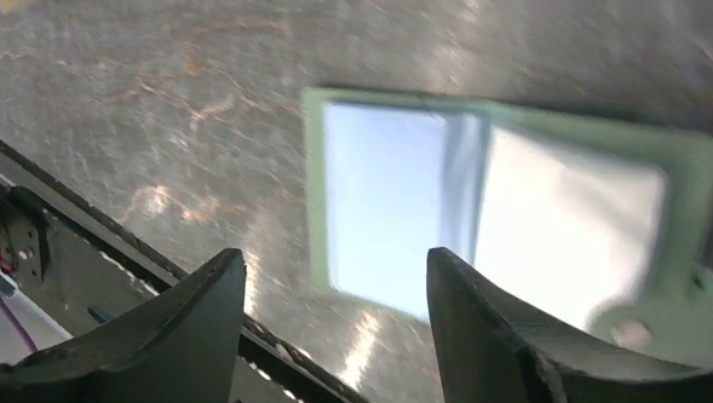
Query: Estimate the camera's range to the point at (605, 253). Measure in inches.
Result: 6.5 in from the camera.
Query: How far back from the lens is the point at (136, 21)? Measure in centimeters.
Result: Around 28.5 cm.
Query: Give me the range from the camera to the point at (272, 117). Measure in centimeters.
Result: Approximately 25.6 cm.
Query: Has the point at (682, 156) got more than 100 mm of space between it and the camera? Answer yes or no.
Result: yes
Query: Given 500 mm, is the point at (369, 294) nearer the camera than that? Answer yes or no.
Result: yes
